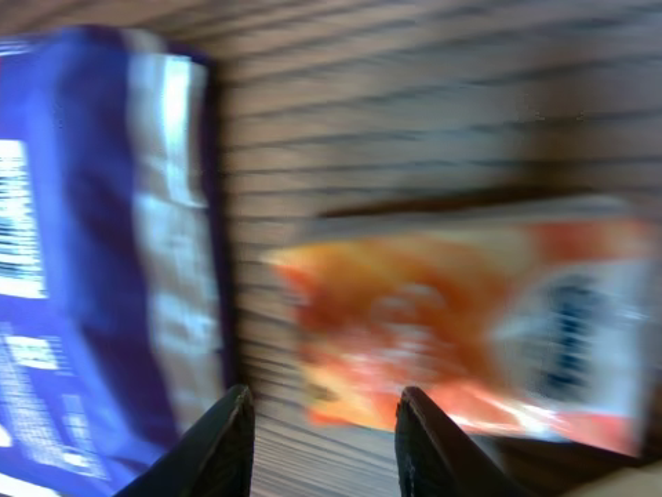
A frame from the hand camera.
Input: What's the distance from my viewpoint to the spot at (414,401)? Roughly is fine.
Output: 8 cm
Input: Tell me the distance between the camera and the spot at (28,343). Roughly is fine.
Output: 10 cm
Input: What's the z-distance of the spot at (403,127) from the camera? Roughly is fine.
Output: 11 cm
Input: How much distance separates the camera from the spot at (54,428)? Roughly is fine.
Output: 11 cm
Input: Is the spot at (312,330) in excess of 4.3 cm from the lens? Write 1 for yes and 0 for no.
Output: 1
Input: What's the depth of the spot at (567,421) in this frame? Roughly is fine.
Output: 9 cm
